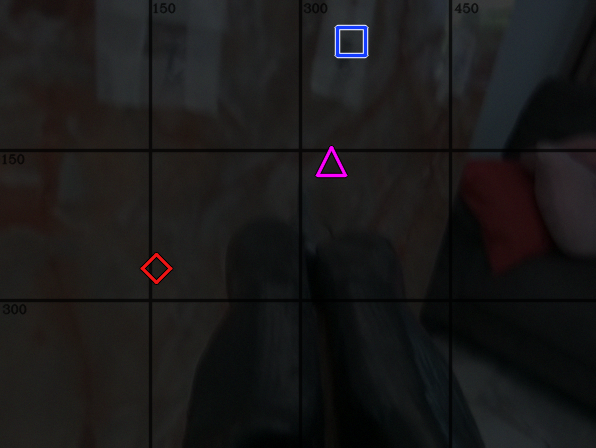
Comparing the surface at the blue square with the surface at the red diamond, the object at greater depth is the surface at the blue square.
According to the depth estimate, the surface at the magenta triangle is fifty-one centimetres from the camera.
